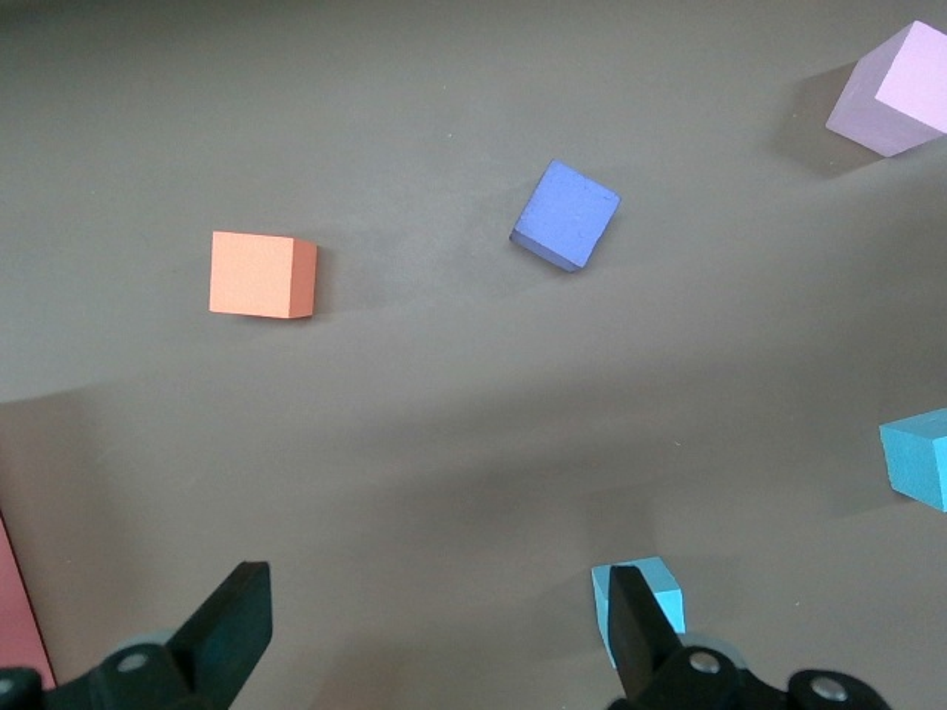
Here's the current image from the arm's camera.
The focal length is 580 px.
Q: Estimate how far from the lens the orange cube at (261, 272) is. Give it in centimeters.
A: 41.9
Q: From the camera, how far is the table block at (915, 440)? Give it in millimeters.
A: 461
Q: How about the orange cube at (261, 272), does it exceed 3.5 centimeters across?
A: yes
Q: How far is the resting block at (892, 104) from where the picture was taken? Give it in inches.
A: 16.3
